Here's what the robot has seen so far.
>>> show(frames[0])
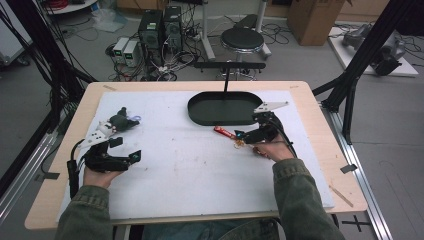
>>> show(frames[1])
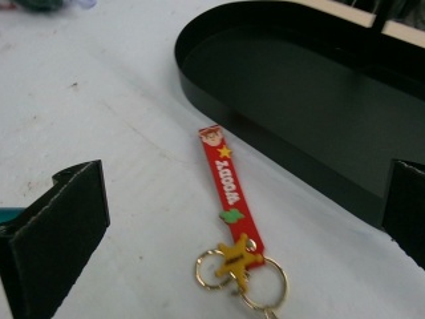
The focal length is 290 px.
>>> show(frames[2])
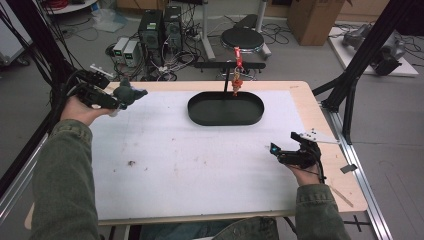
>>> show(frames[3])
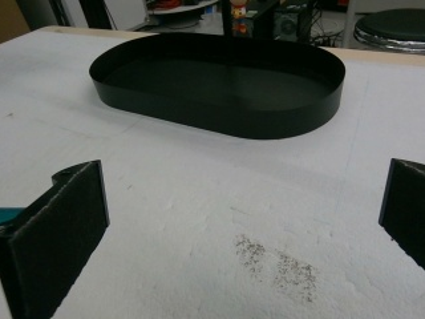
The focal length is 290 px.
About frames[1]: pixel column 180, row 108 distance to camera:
25.6 centimetres
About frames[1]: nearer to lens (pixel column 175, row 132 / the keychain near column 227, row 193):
The keychain near column 227, row 193
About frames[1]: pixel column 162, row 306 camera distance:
16.4 centimetres
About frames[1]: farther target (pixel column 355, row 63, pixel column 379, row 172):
Pixel column 355, row 63
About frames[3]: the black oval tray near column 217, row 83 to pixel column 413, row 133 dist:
20.4 centimetres
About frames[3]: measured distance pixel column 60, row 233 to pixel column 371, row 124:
26.0 centimetres
